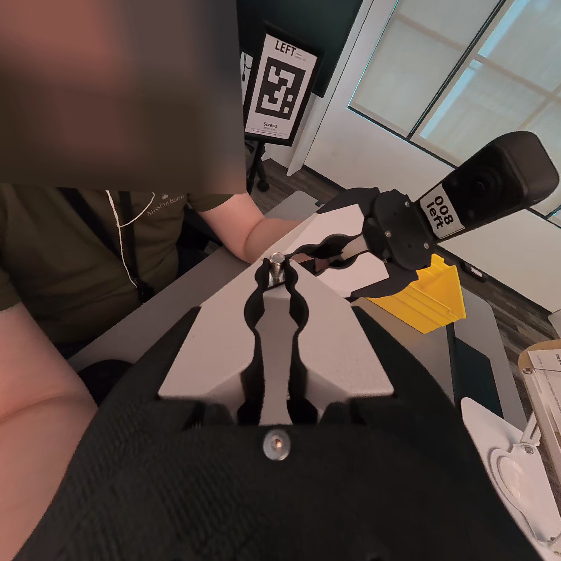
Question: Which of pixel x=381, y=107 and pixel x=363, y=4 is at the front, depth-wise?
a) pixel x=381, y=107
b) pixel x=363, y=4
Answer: b)

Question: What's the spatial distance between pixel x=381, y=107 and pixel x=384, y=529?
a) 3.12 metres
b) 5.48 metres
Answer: a)

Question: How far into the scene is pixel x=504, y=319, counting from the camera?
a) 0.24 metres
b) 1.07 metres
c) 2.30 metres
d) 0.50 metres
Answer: c)

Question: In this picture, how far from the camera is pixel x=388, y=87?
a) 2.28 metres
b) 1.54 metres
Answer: a)

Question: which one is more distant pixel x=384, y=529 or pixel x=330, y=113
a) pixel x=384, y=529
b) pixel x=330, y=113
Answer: b)

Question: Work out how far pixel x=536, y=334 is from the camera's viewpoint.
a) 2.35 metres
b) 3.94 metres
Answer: a)

